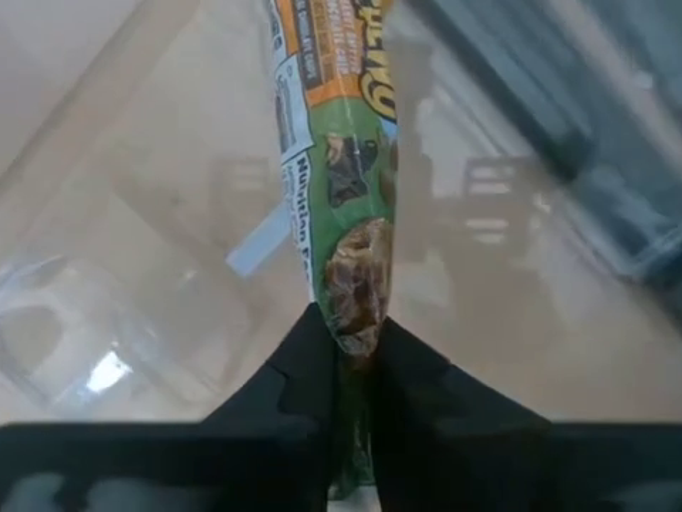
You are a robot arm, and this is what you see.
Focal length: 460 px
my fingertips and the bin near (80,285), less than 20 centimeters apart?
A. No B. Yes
B.
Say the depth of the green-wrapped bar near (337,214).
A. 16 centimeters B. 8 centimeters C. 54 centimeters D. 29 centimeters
B.
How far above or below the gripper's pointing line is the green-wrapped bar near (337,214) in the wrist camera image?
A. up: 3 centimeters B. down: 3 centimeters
A.
